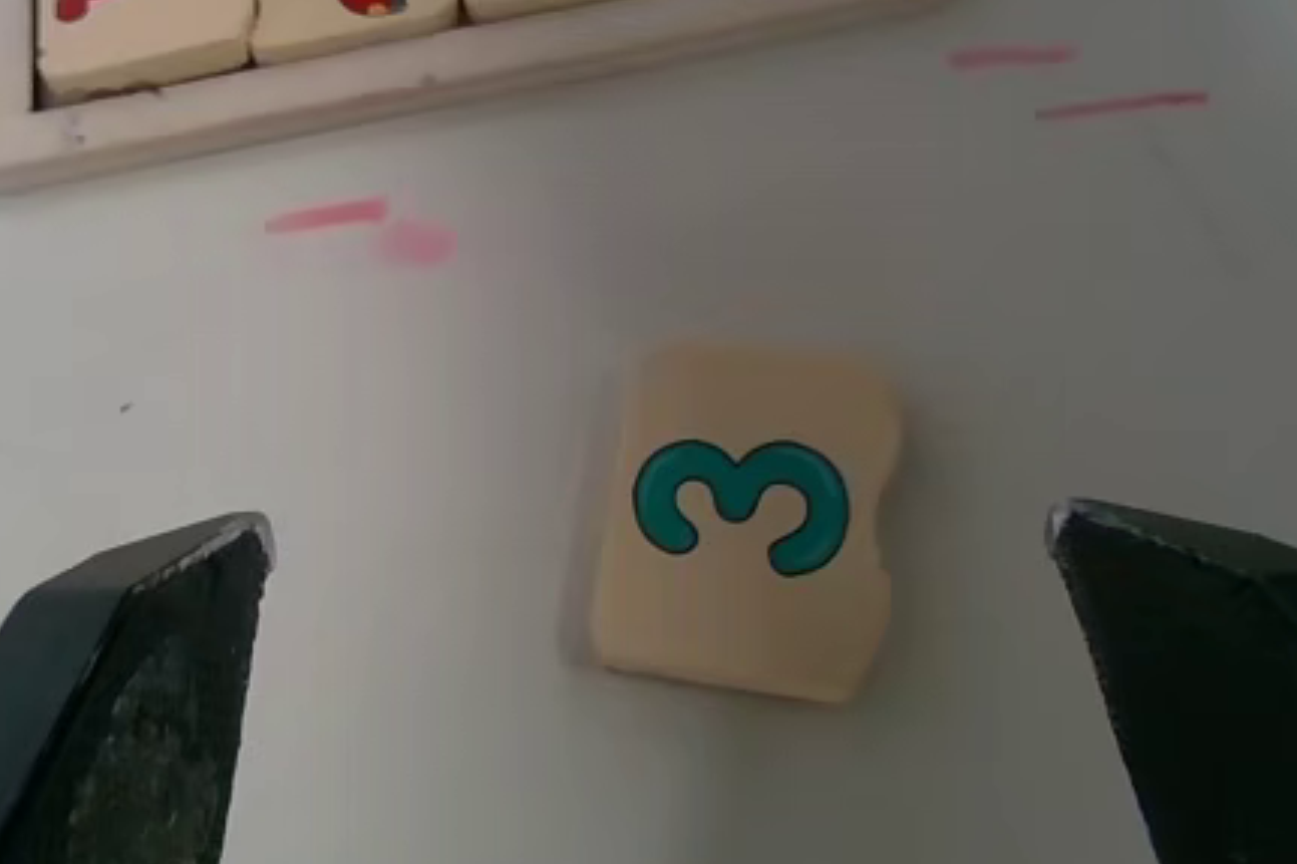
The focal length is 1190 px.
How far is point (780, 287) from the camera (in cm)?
13.7
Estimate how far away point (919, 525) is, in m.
0.123
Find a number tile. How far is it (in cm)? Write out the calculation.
Pixel: (744, 582)
Endpoints: (613, 498), (875, 536)
Apparent span = sqrt((875 - 613)**2 + (536 - 498)**2) = 265 px
True span ~ 2.7 cm
Depth = focal length * true span / apparent span = 1190 * 2.7 / 265 = 12.1 cm
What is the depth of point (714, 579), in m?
0.118
